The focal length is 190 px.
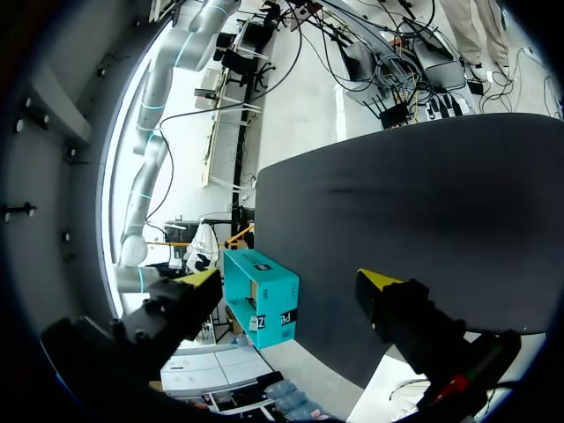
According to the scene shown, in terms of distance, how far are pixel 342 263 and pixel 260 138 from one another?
274.2 centimetres

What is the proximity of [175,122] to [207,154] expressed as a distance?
3.417 ft

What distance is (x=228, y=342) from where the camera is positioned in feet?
8.786

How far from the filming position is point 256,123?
3046mm

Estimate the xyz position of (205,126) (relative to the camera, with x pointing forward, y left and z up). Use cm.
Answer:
(302.8, 156.3, 148.8)

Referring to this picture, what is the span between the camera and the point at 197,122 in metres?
2.937

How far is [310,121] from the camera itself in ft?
5.914

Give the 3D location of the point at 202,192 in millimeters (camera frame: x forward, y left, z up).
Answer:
(3049, 1537, 226)

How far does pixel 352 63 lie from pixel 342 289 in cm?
119.0

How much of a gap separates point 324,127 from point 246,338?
3507mm

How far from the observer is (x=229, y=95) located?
325.9 cm

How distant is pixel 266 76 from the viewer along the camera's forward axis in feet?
9.457

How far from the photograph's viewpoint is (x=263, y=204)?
83.9cm

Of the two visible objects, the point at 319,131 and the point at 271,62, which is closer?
the point at 319,131

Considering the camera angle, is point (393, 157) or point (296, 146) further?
point (296, 146)

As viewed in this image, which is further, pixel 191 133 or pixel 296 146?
pixel 191 133

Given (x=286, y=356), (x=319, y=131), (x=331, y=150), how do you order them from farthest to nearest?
1. (x=286, y=356)
2. (x=319, y=131)
3. (x=331, y=150)

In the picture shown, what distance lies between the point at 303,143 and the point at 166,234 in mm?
2377

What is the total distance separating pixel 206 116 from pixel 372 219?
11.854 feet

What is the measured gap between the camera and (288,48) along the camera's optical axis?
2.287 m

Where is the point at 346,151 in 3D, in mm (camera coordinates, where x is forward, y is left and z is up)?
(456, -152, 142)

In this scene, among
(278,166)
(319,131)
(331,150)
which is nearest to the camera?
(331,150)

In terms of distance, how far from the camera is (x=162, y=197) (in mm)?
2629
